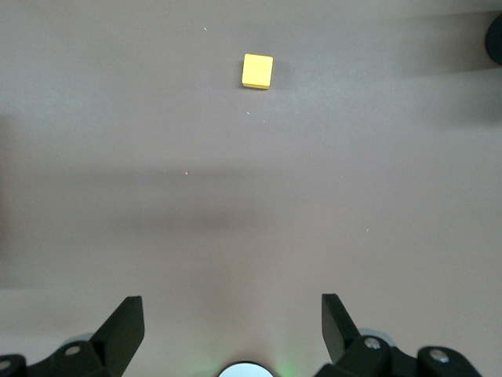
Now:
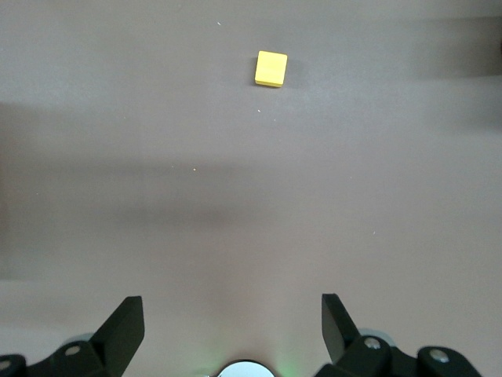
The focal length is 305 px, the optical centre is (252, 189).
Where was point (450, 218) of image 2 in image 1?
[443, 214]
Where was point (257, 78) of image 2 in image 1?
[244, 81]
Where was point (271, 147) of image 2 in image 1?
[261, 148]
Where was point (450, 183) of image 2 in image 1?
[441, 178]
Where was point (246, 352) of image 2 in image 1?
[245, 354]
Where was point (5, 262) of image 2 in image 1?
[4, 271]
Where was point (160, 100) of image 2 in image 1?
[150, 106]
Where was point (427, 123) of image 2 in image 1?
[416, 120]
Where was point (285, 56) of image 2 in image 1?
[270, 59]
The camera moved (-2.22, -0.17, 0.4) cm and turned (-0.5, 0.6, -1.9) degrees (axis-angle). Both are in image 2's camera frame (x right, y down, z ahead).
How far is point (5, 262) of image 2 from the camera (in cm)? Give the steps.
Match in image 1: (4, 271)
Lens distortion: small
With the camera's turn undone = (4, 271) rotated by (0.5, -0.6, 1.9) degrees = (-3, 260)
Shift in x = -3 - 5 = -8 px, too small to triangulate
Depth by eye ≈ 67.9 cm
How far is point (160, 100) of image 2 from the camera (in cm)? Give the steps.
Match in image 1: (150, 106)
Lens distortion: small
With the camera's turn undone = (150, 106) rotated by (0.5, -0.6, 1.9) degrees = (149, 99)
Shift in x = 149 - 160 = -11 px
Pixels from centre = 149 - 252 = -103 px
Depth = (focal length · move right - pixels from centre · move ahead) / shift = (305 · (-2.22) - (-103) · 0.4) / (-11) = (-677.1 - (-41.2)) / (-11) = -635.9 / (-11) = 57.8 cm
